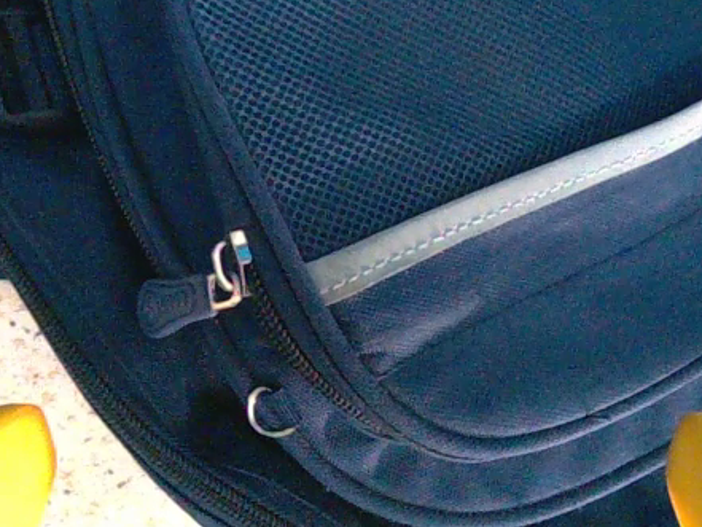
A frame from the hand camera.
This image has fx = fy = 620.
Operator: Where along the depth axis is pixel (534, 281), counting from the camera (meters)? No need to be exact.
Robot: Along the camera's viewing axis, pixel (534, 281) is 0.15 m out.
Operator: Which would the camera see as farther away: pixel (467, 487) or pixel (304, 74)?
Robot: Of pixel (467, 487) and pixel (304, 74), the one with the larger depth is pixel (467, 487).
Operator: distance pixel (632, 112) and pixel (534, 281)
(Unit: meters) No need to be exact.
Robot: The distance separating pixel (632, 112) and pixel (534, 281) is roughly 0.06 m.
Operator: What is the distance between the camera and pixel (50, 5) (meters)? No need to be exact.
Robot: The distance from the camera to pixel (50, 5) is 0.14 m.
